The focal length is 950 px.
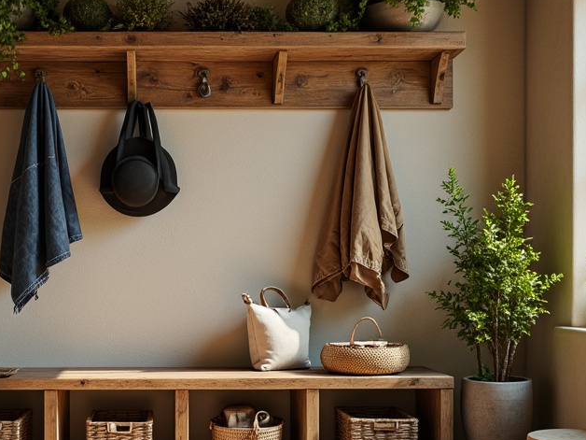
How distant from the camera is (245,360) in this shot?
460 cm

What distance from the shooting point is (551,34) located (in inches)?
179

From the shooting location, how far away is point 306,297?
15.2ft

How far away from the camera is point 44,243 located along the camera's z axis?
424 centimetres

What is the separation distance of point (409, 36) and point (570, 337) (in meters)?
1.49

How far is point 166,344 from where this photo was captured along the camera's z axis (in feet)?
14.9

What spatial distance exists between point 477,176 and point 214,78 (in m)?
1.37

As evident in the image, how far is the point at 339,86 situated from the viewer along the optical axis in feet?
15.3

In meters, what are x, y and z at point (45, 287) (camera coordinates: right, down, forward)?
(-1.19, 0.32, 4.47)

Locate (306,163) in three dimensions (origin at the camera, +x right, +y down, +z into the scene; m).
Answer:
(0.06, -0.28, 4.67)

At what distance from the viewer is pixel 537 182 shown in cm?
469

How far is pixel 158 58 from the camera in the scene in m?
4.47

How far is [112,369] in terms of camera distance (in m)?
4.43

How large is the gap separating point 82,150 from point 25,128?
1.08 feet

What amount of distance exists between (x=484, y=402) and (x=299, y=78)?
67.4 inches

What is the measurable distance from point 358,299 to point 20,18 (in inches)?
81.6

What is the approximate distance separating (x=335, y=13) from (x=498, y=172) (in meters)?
1.14

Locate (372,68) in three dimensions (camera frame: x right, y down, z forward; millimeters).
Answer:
(379, -731, 4688)
